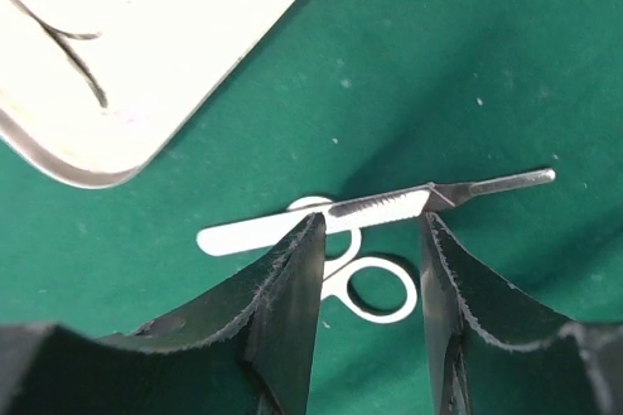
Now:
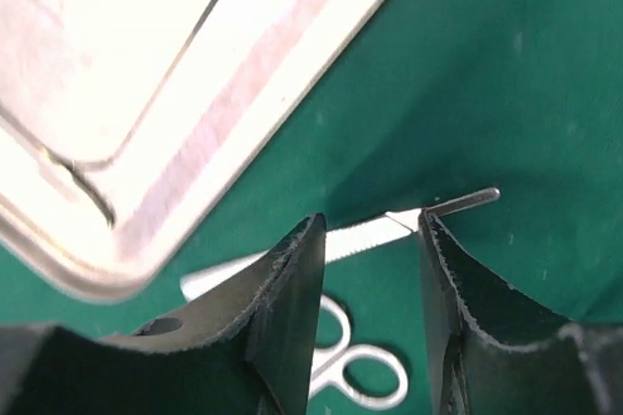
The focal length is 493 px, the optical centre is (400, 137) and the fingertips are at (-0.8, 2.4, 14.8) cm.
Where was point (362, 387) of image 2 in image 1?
[366, 300]
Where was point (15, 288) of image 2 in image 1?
out of view
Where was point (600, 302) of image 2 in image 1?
out of view
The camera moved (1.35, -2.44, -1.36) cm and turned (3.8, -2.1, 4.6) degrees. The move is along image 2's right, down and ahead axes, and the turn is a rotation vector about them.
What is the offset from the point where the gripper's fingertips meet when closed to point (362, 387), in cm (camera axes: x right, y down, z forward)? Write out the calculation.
In image 1: (366, 300)
Lens distortion: small
Corrected for the turn = (366, 300) rotated by (-3.8, 2.1, -4.6) degrees = (398, 338)
Parallax in y = 338 - 387 = -49 px
Pixels from centre = 338 - 137 = 201 px
Depth = (focal length * move down - pixels from centre * move ahead) / parallax = (493 * (-2.44) - 201 * (-1.36)) / (-49) = (-1202.92 - (-273.36)) / (-49) = -929.56 / (-49) = 19.0 cm
Right of the camera = (x - centre x) * depth / focal length = (362 - 400) * 19.0 / 493 = -1.5 cm
Down from the camera = (y - centre y) * depth / focal length = (387 - 137) * 19.0 / 493 = 9.6 cm
From the fingertips = (right, down, depth) - fingertips = (-1.5, 9.6, 19.0) - (-0.8, 2.4, 14.8) = (-0.7, 7.2, 4.2) cm
Between the fingers? no
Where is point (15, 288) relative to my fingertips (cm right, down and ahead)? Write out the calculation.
In image 1: out of view, so can't triangulate
Depth by eye: about 21.2 cm
Right of the camera: about -16.8 cm
Down from the camera: about 6.6 cm
From the fingertips = (right, down, depth) - fingertips = (-16.8, 6.6, 21.2) - (-0.8, 2.4, 14.8) = (-16.0, 4.2, 6.4) cm
Between the fingers? no
